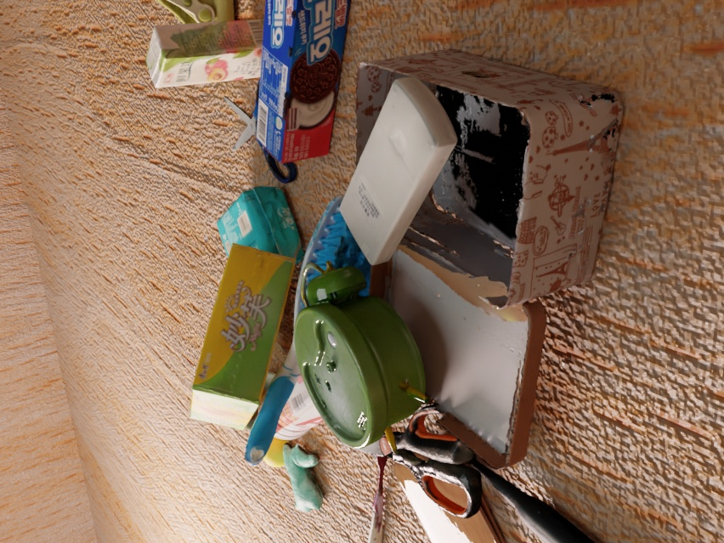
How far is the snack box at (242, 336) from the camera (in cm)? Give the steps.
Opposite edges: (261, 250), (217, 425)
Actual span parallel to the image plane ≈ 19.6 cm
Apparent span = sqrt((261 - 217)^2 + (425 - 250)^2) = 180 px
Focal length ≈ 780 px
Depth = focal length * actual span / apparent span = 780 * 19.6 / 180 = 84.9 cm
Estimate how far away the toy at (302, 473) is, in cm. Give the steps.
Opposite edges: (298, 445), (307, 512)
Actual span parallel to the image plane ≈ 8.5 cm
Apparent span = sqrt((307 - 298)^2 + (512 - 445)^2) = 68 px
Depth = focal length * actual span / apparent span = 780 * 8.5 / 68 = 97.5 cm
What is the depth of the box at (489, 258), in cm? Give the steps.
Opposite edges: (489, 57), (489, 465)
Actual span parallel to the image plane ≈ 28.9 cm
Apparent span = 465 - 57 = 408 px
Depth = focal length * actual span / apparent span = 780 * 28.9 / 408 = 55.2 cm
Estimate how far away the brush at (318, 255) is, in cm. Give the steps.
Opposite edges: (340, 197), (252, 464)
Actual span parallel to the image plane ≈ 27.1 cm
Apparent span = sqrt((340 - 252)^2 + (464 - 197)^2) = 281 px
Depth = focal length * actual span / apparent span = 780 * 27.1 / 281 = 75.2 cm
